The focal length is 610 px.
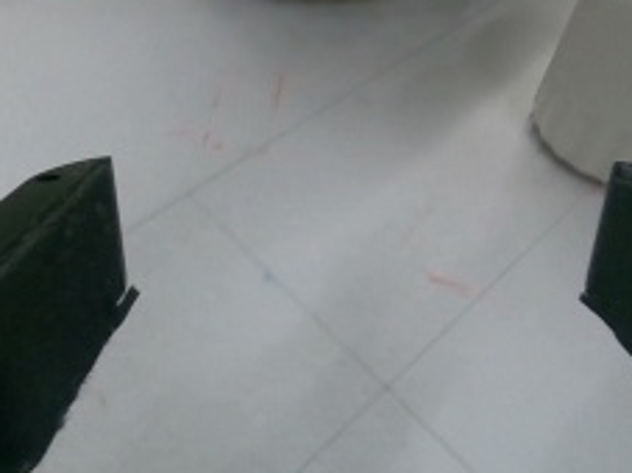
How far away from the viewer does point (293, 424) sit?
16.4 centimetres

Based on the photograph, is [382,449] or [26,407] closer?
[26,407]

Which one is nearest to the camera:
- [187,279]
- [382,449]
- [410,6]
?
[382,449]

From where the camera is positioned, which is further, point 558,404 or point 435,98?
point 435,98

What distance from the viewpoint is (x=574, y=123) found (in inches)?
8.24

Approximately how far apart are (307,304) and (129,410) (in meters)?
0.059

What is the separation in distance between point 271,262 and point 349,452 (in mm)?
63

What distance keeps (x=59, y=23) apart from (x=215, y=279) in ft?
0.460

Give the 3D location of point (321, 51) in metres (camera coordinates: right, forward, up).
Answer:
(0.002, 0.252, 0.077)

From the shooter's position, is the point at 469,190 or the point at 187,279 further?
the point at 469,190

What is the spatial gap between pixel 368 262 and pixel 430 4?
0.141 meters

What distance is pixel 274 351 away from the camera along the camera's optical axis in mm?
176

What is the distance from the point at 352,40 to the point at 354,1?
0.090 feet

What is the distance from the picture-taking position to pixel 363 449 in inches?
6.38

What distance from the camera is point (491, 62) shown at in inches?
10.07

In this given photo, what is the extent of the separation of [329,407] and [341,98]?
123 millimetres

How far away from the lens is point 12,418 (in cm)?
7.2

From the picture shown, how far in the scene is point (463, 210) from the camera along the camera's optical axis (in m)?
0.212

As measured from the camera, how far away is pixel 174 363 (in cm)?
17.1

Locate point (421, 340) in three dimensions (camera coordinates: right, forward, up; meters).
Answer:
(0.032, 0.182, -0.032)

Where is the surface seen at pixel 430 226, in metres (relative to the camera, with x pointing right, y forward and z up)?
(0.039, 0.207, 0.003)

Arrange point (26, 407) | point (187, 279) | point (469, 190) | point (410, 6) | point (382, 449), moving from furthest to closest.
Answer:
1. point (410, 6)
2. point (469, 190)
3. point (187, 279)
4. point (382, 449)
5. point (26, 407)

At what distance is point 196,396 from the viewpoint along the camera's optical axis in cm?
16.6
